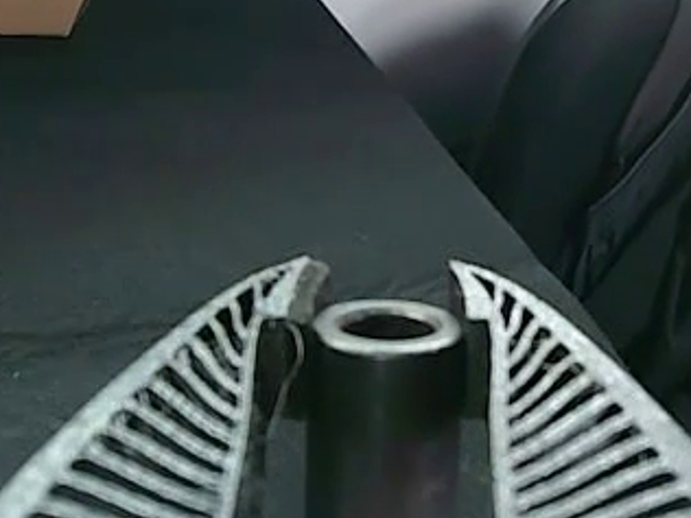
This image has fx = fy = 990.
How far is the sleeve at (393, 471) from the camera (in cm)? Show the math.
Actual size: about 1.8 cm
Opposite edges: (307, 467), (457, 474)
Apparent size = sqrt((457 - 307)^2 + (474 - 467)^2) = 150 px
Depth = focal length * actual size / apparent size = 990 * 1.8 / 150 = 11.9 cm
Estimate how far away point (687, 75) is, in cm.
93.2
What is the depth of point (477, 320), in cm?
12.1
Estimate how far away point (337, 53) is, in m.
0.712
